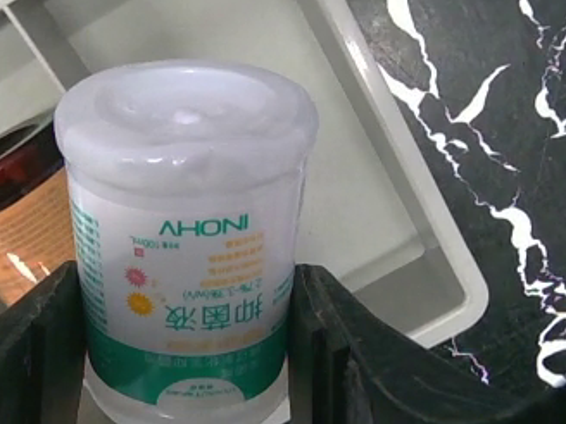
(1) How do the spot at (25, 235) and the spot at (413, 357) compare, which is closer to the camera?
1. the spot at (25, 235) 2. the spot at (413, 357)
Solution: 2. the spot at (413, 357)
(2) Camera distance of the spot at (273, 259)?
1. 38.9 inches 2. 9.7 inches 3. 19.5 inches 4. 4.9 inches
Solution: 4. 4.9 inches
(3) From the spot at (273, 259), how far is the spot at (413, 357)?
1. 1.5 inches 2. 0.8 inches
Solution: 1. 1.5 inches
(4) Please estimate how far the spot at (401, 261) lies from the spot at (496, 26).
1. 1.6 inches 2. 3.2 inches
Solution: 2. 3.2 inches
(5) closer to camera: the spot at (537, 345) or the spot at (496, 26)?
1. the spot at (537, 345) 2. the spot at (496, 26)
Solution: 2. the spot at (496, 26)
